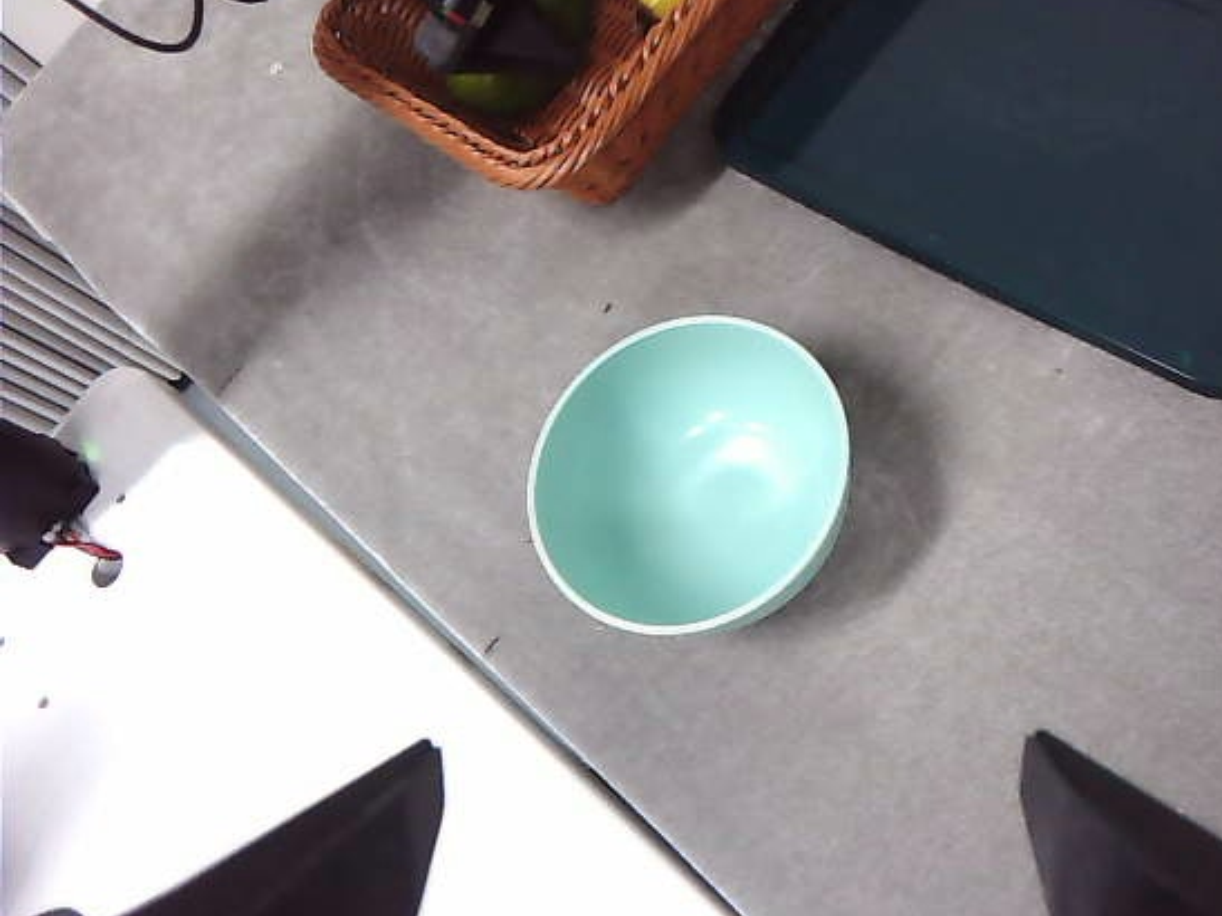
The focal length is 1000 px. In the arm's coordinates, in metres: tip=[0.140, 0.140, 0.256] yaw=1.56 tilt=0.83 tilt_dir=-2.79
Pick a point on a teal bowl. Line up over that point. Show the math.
Teal bowl: pixel (689, 476)
Spot straight below the gripper: (989, 885)
Error right in the picture ≈ -0.102 m
Error up in the picture ≈ 0.154 m
Picture right, in the arm's axes = (cos(yaw), sin(yaw)) = (cos(1.56), sin(1.56)) = (0.011, 1.000)
Picture up, in the arm's axes = (-sin(yaw), cos(yaw)) = (-1.000, 0.011)
Move = error right × picture right + error up × picture up = -0.102 × (0.011, 1.000) + 0.154 × (-1.000, 0.011) = (-0.155, -0.100) m
Target = tip + move = (0.140, 0.140) + (-0.155, -0.100) = (-0.015, 0.040) m
Length of the move = √((-0.155)² + (-0.100)²) = 0.184 m
Lined up already (within 0.02 m)? 0.184 ≥ 0.02, so no
